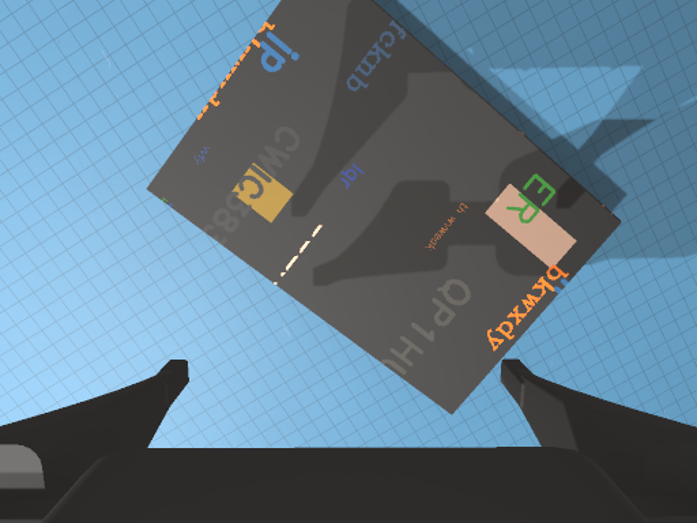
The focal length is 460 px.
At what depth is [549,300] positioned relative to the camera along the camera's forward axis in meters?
0.22

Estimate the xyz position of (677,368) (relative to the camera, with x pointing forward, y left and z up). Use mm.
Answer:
(250, -178, -58)

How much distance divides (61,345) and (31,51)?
0.454ft

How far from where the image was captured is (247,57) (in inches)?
7.69

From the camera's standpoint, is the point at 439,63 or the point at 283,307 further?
the point at 283,307

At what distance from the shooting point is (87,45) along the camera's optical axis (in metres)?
0.21

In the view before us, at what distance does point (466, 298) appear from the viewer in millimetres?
220

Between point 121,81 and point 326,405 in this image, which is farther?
point 326,405

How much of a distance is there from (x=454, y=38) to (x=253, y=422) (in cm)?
21.5

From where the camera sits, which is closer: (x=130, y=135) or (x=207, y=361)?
(x=130, y=135)

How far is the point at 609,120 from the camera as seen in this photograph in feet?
0.73

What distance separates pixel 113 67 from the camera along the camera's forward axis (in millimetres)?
209

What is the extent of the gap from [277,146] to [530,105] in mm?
122

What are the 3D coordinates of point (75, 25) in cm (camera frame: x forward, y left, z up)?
(20.5, 12.1, 10.5)

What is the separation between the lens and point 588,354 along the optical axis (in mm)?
246

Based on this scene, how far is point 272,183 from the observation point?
0.21m

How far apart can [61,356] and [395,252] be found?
17.5 centimetres
